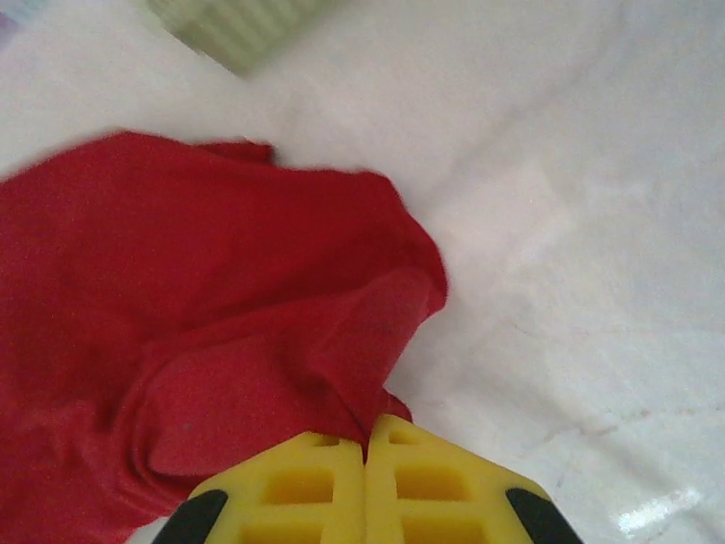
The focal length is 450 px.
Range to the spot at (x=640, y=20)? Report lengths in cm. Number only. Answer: 25.5
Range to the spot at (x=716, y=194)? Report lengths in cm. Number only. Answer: 23.6
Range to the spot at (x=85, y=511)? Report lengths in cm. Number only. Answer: 29.1
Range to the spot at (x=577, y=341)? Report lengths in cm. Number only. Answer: 25.2
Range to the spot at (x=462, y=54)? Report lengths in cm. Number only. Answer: 28.6
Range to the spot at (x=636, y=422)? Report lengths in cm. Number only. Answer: 23.9
